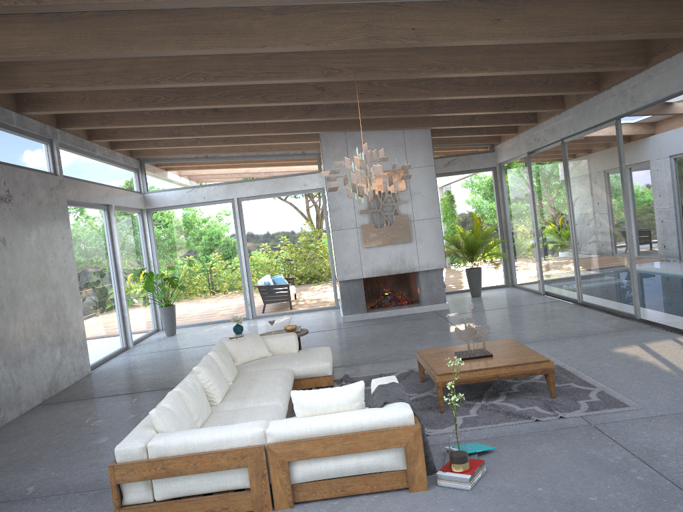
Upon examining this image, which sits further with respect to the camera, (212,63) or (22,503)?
(212,63)

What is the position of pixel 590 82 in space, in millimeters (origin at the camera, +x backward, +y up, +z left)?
(-7979, 2344, -3360)

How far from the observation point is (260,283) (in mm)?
13067

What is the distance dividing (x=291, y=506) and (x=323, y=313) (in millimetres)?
8895

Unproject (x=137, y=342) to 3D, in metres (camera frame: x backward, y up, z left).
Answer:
(-11.53, -1.68, 3.98)

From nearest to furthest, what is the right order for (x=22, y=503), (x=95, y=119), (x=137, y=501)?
(x=137, y=501)
(x=22, y=503)
(x=95, y=119)

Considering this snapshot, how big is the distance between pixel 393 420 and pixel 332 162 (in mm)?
7669

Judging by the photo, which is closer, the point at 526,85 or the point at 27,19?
the point at 27,19

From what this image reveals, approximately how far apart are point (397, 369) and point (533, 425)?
248cm

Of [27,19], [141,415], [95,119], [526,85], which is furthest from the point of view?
[95,119]

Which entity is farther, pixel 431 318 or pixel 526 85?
pixel 431 318

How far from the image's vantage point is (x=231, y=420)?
467 cm

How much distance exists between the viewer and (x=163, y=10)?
5.49 metres

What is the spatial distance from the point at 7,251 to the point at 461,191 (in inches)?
358

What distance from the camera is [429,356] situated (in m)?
5.86

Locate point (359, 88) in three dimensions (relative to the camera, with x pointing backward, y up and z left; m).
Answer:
(-7.90, 2.24, -0.24)

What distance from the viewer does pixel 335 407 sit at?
12.8 ft

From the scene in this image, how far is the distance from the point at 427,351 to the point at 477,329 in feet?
2.14

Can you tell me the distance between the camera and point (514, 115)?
33.8 ft

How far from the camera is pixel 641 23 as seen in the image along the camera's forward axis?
5611 mm

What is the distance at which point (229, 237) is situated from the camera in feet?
42.7

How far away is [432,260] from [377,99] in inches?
156

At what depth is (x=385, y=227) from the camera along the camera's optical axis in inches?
429
